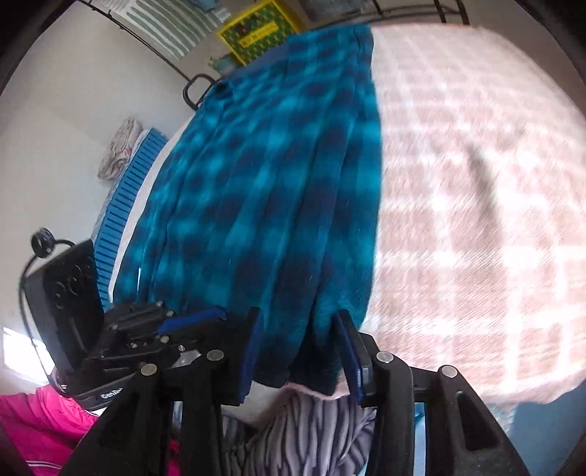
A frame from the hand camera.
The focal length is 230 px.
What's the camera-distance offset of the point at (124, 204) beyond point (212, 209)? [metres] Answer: about 1.281 m
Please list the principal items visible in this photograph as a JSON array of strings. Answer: ["bed", "teal plaid fabric", "pink and white checked bed covering", "blue slatted object", "yellow and green patterned object", "black gripper", "bright pink fabric", "grey striped fabric"]
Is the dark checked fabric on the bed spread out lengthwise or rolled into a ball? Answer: Spread out lengthwise
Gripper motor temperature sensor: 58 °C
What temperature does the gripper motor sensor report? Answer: The gripper motor sensor reports a temperature of 58 °C.
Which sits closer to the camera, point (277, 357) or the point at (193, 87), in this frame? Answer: point (277, 357)
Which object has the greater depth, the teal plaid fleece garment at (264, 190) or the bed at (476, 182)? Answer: the teal plaid fleece garment
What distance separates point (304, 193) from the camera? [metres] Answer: about 0.169 m
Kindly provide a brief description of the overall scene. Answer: The photograph shows a bed with a pale checked covering, on which a dark teal plaid cloth item has been laid. A black gripper reaches in from the lower edge of the view towards the near end of the cloth. A blue slatted object stands beside the bed, and a yellow and green patterned object is visible near the far end.
